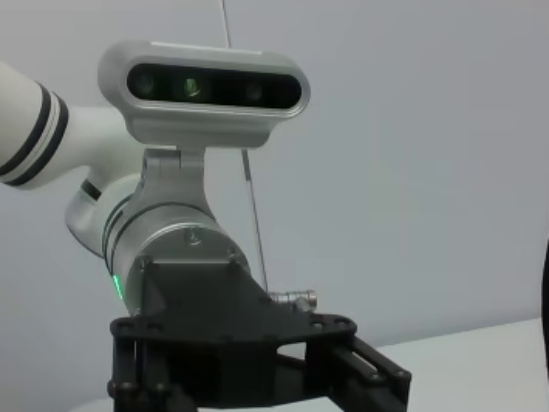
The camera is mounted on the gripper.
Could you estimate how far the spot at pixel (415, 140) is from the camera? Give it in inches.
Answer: 32.8 in
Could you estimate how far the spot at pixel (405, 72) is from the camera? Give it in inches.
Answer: 32.4 in
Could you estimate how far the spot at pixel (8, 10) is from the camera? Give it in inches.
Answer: 30.3 in
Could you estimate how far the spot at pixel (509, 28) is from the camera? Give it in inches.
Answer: 32.8 in
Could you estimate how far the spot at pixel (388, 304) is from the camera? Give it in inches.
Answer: 33.3 in
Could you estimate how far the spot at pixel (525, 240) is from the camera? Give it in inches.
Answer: 33.8 in
